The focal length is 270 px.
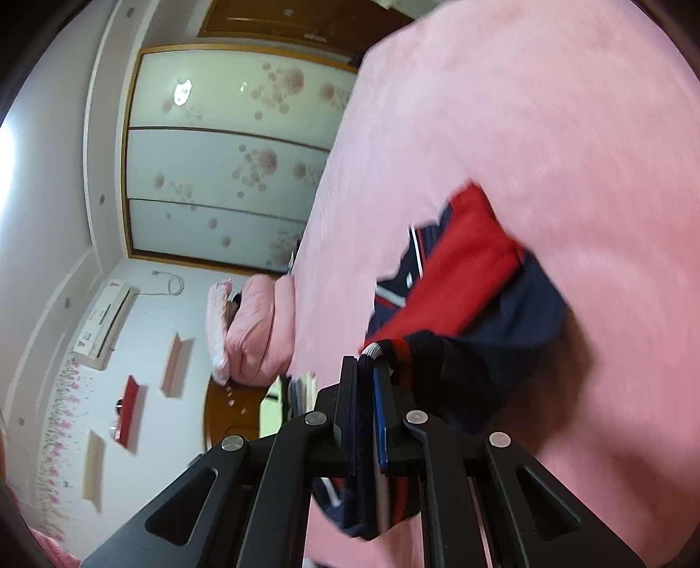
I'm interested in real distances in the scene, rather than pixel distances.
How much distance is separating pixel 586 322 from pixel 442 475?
0.211 m

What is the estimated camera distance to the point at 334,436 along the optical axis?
0.075 metres

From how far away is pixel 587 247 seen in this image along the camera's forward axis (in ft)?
0.568

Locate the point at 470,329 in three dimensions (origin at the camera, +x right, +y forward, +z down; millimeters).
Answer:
(119, 268, 33)

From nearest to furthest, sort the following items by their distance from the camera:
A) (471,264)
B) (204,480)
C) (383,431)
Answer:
(204,480)
(383,431)
(471,264)

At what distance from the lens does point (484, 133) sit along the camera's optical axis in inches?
11.71

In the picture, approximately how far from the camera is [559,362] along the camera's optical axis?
0.618 feet

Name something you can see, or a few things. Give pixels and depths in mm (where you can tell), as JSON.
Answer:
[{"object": "blanket", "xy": [547, 108], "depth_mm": 197}, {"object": "sliding wardrobe", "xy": [227, 154]}, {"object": "jacket", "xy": [472, 270], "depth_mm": 277}]

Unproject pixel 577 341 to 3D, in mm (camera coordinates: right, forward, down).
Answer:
(191, 175, 37)

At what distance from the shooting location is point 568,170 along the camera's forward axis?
0.186 m

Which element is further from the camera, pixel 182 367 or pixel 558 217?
pixel 182 367

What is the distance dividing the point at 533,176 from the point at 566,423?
0.826 feet

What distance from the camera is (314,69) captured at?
1.813 metres

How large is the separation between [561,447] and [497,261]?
0.196 m

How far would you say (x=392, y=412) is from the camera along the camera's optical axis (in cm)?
8.2

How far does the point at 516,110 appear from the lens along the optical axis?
242mm

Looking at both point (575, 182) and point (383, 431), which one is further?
point (575, 182)

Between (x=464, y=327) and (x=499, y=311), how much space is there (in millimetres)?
43
